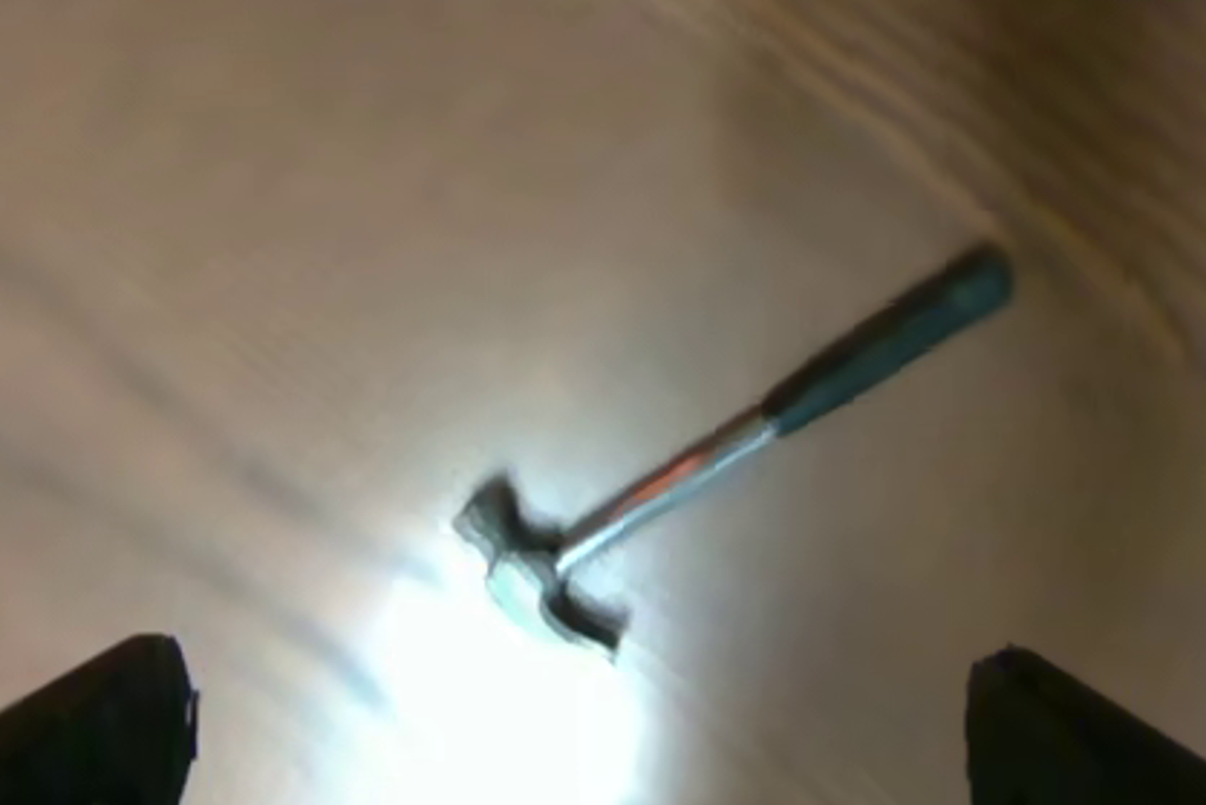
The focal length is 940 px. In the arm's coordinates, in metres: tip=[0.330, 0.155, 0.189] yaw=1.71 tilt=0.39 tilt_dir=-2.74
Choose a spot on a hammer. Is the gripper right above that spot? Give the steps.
Hammer: at (722, 465)
Going straight down, the gripper lands at: (649, 416)
Offset right in the image ≈ 0.022 m
Offset up in the image ≈ -0.015 m
Image right, in the arm's axes = (cos(yaw), sin(yaw)) = (cos(1.71), sin(1.71)) = (-0.139, 0.990)
Image up, in the arm's axes = (-sin(yaw), cos(yaw)) = (-0.990, -0.139)
Move = offset right × image right + offset up × image up = 0.022 × (-0.139, 0.990) + (-0.015) × (-0.990, -0.139) = (0.012, 0.024) m
Goal = tip + move = (0.330, 0.155) + (0.012, 0.024) = (0.342, 0.179) m
Distance to move = √(0.012² + 0.024²) = 0.027 m
Lined up (within 0.02 m)? 0.027 ≥ 0.02, so no
